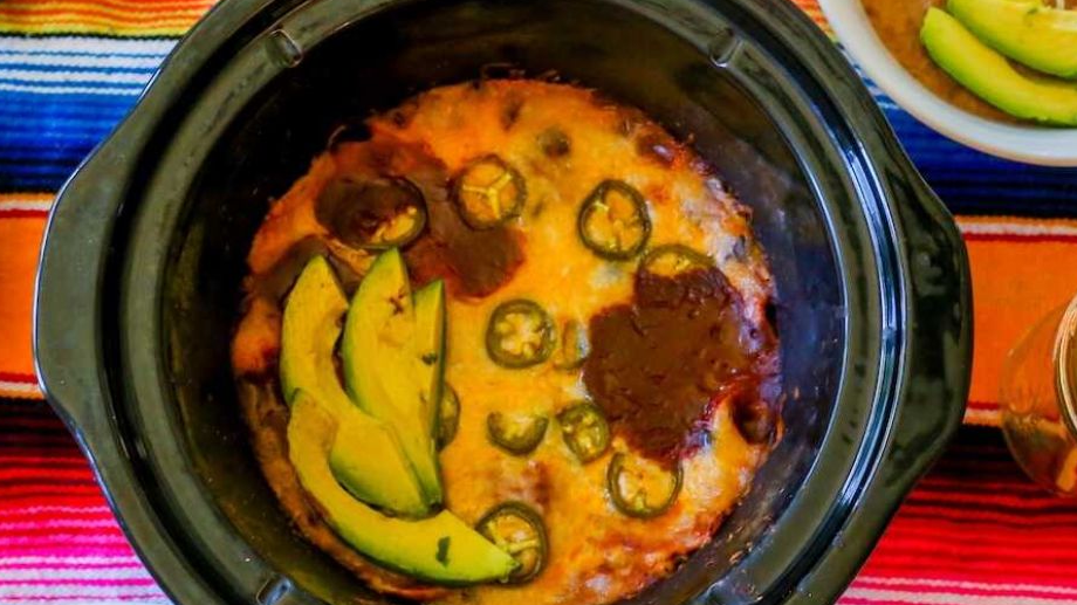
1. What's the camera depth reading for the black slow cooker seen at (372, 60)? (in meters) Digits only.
0.720
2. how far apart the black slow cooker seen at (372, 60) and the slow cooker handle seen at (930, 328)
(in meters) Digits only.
0.214
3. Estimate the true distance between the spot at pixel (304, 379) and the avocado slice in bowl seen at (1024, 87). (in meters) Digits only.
0.287
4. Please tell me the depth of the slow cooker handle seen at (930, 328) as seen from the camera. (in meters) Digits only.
0.666
